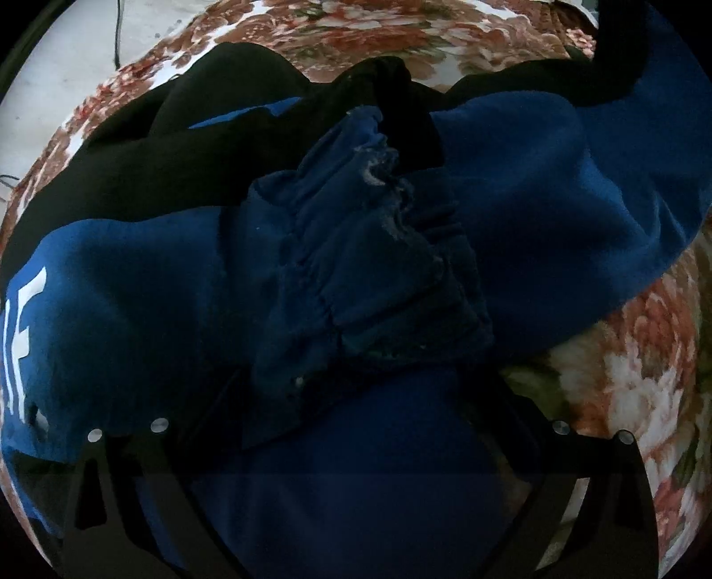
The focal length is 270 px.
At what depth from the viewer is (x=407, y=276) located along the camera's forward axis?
0.263 feet

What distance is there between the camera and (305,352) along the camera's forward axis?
0.087 metres

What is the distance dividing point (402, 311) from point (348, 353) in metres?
0.022

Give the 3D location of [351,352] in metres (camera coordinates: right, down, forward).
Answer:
(-0.003, 0.019, 0.087)

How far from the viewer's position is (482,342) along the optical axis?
0.089m

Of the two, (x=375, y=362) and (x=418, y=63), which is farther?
(x=418, y=63)

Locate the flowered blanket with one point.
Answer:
[645,356]

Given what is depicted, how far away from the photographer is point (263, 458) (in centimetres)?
7.8

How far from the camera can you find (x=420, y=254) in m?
0.079

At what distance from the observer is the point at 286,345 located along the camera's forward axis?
0.285 ft

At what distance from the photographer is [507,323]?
94mm

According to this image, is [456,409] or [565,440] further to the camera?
[456,409]

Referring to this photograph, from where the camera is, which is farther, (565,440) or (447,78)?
(447,78)

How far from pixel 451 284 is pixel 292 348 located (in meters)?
0.055

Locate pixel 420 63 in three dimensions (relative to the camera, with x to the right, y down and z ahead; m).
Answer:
(0.069, -0.273, 0.230)

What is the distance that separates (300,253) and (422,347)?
5.3 cm

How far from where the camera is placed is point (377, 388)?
91 mm

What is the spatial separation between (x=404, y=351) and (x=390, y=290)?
0.84 inches
